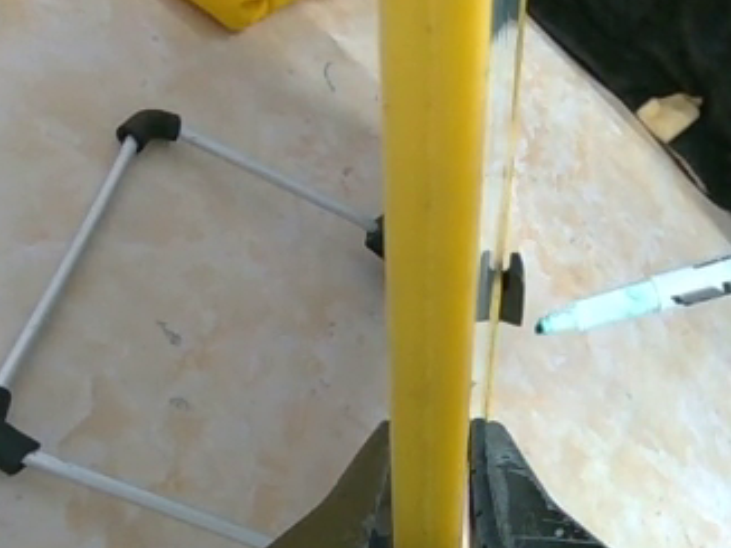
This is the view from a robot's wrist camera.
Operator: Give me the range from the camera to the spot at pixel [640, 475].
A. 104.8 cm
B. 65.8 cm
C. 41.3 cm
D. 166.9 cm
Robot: C. 41.3 cm
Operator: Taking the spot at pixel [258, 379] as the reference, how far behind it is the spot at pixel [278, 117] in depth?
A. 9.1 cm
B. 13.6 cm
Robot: A. 9.1 cm
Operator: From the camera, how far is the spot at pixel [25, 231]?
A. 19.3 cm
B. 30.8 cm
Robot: B. 30.8 cm
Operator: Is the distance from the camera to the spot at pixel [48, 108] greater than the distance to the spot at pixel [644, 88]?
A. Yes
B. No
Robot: B. No
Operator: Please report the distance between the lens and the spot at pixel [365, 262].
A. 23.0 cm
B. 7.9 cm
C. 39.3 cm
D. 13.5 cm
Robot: C. 39.3 cm
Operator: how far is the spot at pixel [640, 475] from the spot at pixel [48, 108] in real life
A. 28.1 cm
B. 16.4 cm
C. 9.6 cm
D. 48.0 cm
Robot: A. 28.1 cm
